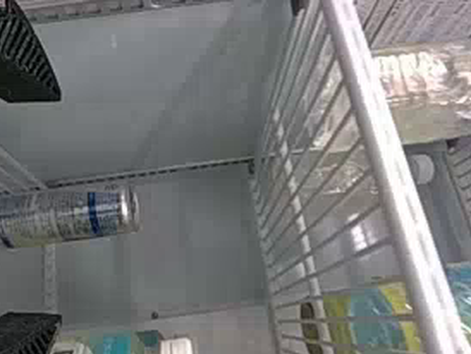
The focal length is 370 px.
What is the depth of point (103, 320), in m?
0.480
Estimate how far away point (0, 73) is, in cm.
14.1
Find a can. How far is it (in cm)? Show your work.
Position in the image: (52, 217)
Edges: (62, 190), (68, 242)
Span in pixels = √((68 - 62)² + (242 - 190)²) = 52 px
True span ≈ 4.9 cm
Depth = focal length · true span / span in pixels = 370 · 4.9 / 52 = 34.9 cm
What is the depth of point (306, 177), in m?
0.263
